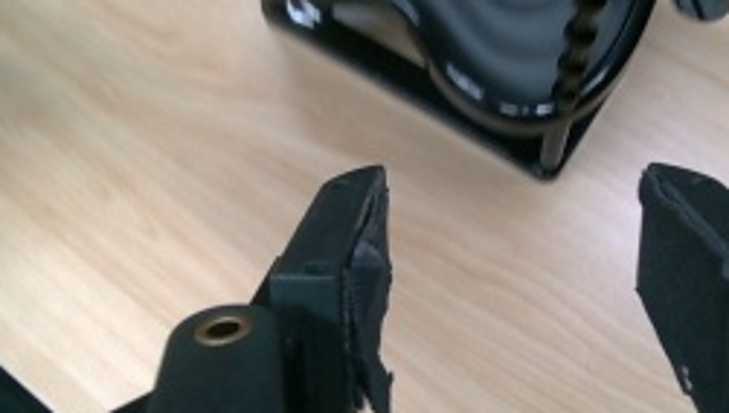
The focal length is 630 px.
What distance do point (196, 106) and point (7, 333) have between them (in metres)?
0.20

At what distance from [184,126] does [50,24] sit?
15.9 cm

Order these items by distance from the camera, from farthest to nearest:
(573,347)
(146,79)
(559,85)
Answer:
(146,79), (573,347), (559,85)

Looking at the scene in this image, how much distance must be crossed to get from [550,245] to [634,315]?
0.07 metres

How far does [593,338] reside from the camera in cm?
39.9

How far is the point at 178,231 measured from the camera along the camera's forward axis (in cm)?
48.0

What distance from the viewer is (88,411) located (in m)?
0.45

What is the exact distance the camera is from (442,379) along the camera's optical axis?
41.2 cm

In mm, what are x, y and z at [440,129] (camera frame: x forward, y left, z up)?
(462, -57, 57)

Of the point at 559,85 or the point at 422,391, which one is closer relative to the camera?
the point at 559,85

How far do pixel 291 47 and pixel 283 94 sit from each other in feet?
0.13

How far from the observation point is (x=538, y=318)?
41.0cm

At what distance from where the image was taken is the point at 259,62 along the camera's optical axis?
509mm

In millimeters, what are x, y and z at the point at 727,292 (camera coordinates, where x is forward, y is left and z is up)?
(66, -41, -10)

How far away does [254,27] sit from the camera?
0.52 meters

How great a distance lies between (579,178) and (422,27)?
18.3 cm

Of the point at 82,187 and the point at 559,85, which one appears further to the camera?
the point at 82,187

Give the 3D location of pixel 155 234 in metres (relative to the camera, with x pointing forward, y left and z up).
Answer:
(0.482, 0.147, -0.019)

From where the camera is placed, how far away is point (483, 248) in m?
0.43

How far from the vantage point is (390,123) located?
47.2cm

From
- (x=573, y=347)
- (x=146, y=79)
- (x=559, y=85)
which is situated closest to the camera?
(x=559, y=85)

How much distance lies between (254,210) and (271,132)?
0.06m

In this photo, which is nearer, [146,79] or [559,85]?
[559,85]
